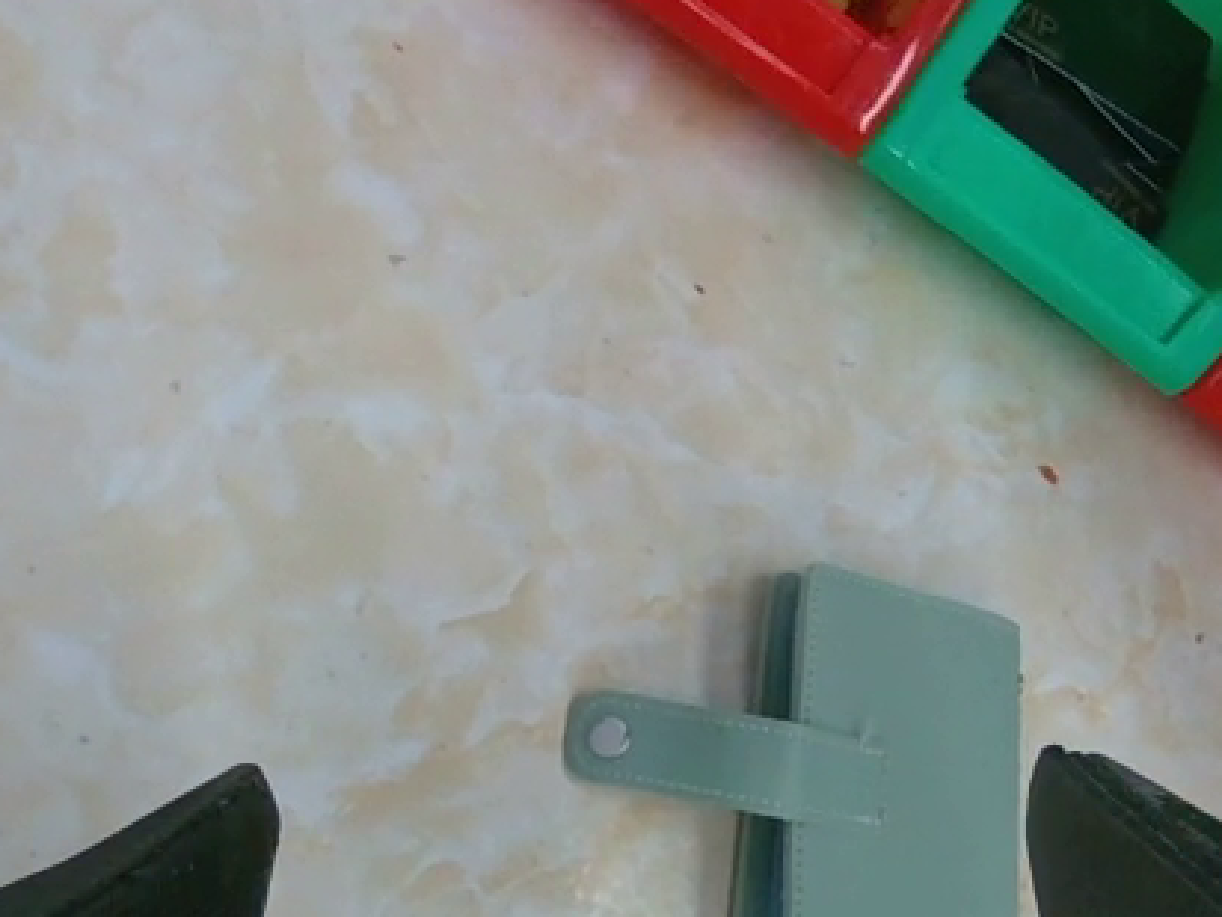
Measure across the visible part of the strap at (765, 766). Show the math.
Actual size: about 7.5 cm
Edges: (564, 732), (880, 787)
Size in the image = sqrt((880 - 564)^2 + (787 - 732)^2) = 321 px
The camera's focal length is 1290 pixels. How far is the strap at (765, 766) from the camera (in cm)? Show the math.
Depth = focal length * actual size / size in the image = 1290 * 7.5 / 321 = 30.1 cm
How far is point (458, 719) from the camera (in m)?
0.29
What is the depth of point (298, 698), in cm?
27.7
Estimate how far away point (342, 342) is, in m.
0.30
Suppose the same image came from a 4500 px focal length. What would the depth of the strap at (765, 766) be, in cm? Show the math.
Depth = focal length * actual size / size in the image = 4500 * 7.5 / 321 = 105.1 cm
